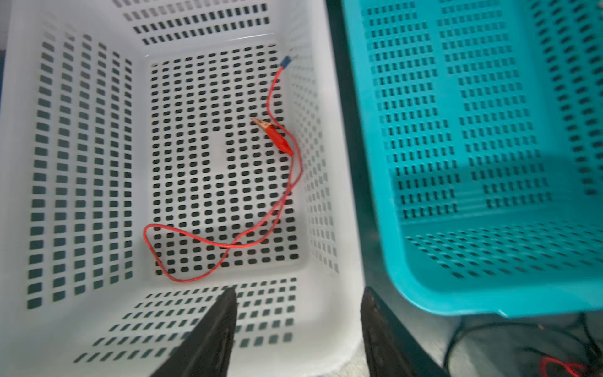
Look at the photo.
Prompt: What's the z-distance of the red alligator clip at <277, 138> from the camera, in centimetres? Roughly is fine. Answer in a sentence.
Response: In camera coordinates, the red alligator clip at <277, 138> has a depth of 24 cm.

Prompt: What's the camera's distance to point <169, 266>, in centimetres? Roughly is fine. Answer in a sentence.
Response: From the viewpoint of this photo, point <169, 266> is 24 cm away.

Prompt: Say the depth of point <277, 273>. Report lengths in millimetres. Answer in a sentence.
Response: Point <277, 273> sits 230 mm from the camera.

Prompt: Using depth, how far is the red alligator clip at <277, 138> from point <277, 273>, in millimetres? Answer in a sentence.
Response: The estimated distance from point <277, 273> to the red alligator clip at <277, 138> is 139 mm.

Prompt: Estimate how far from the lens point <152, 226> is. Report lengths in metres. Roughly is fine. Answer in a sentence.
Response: Along the camera's viewing axis, point <152, 226> is 0.25 m out.

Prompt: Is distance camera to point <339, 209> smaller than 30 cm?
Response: yes

